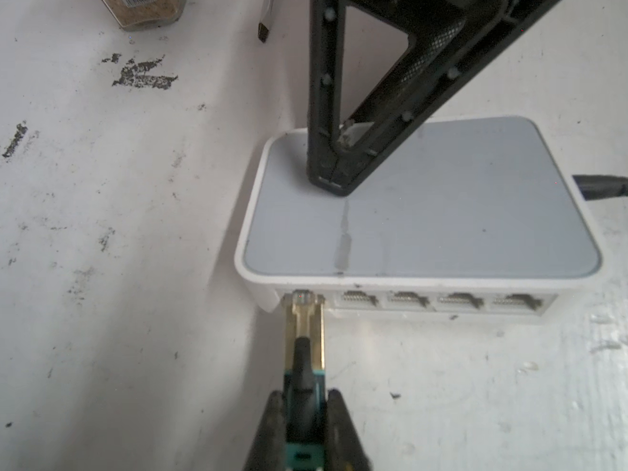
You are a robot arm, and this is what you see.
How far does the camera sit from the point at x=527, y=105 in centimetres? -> 14.4
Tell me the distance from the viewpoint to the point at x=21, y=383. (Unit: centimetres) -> 14.0
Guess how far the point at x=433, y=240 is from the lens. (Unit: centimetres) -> 9.8
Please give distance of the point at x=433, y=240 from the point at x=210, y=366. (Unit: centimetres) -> 9.5
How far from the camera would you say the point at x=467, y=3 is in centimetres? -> 8.0
